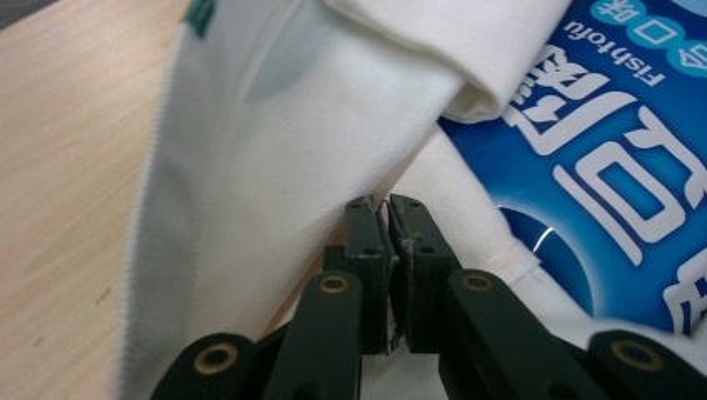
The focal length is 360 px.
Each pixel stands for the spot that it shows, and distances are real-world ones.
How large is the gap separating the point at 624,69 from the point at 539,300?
8.9 centimetres

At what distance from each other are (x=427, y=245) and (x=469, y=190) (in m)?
0.033

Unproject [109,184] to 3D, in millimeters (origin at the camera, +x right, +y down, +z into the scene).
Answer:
(-139, -9, 204)

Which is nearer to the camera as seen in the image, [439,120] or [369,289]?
[369,289]

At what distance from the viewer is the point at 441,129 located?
0.114m

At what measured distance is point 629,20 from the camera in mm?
129

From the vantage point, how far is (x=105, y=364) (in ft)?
0.563

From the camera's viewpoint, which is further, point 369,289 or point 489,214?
point 489,214

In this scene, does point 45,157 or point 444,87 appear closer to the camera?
point 444,87

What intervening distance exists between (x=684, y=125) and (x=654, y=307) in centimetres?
5.9

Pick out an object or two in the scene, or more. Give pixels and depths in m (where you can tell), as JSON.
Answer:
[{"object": "packet", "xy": [619, 150], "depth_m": 0.118}, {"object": "white cloth", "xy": [275, 125]}]

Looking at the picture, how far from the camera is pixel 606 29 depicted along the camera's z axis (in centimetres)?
12.9

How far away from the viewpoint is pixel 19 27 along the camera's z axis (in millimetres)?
247

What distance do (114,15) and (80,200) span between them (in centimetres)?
13.9

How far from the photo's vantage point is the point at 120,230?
0.639 feet

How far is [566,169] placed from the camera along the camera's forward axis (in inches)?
4.71

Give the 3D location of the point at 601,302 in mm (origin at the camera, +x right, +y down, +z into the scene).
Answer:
(77, 32, 111)

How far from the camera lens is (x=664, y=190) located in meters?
0.113
